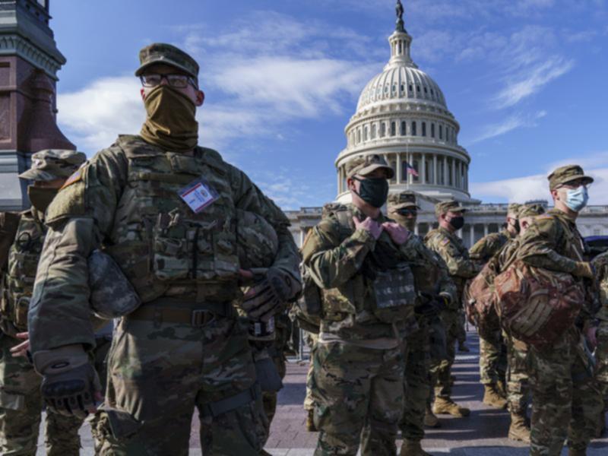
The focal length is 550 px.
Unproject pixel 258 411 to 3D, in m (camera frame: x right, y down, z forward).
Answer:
(-0.21, 0.87, 2.60)

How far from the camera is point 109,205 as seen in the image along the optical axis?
95.4 inches

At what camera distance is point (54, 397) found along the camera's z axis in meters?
2.02

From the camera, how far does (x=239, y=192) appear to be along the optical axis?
2885 millimetres

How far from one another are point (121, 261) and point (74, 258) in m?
0.25

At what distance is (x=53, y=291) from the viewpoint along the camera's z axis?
83.5 inches

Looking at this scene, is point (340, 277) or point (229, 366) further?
point (340, 277)

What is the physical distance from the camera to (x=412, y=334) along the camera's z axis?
489 centimetres

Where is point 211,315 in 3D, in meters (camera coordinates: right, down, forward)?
(-0.42, 0.40, 2.52)

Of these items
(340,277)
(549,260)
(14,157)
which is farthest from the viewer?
(14,157)

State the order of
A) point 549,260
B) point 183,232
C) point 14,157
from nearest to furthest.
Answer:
point 183,232 → point 549,260 → point 14,157

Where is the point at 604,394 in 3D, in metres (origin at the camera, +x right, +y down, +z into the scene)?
(2.98, 1.65, 5.45)

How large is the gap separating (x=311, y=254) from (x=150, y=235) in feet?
4.43

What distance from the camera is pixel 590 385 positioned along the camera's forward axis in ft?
13.6

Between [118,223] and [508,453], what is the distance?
4.02 meters

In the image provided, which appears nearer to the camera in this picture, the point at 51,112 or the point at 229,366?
the point at 229,366

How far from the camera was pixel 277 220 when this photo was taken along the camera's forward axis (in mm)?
2992

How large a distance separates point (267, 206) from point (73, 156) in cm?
201

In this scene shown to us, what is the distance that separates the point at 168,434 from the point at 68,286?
2.60ft

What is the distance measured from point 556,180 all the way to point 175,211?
3.19m

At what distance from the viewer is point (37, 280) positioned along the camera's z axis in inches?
86.7

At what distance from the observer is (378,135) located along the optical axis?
246 ft

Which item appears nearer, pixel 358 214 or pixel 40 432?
pixel 358 214
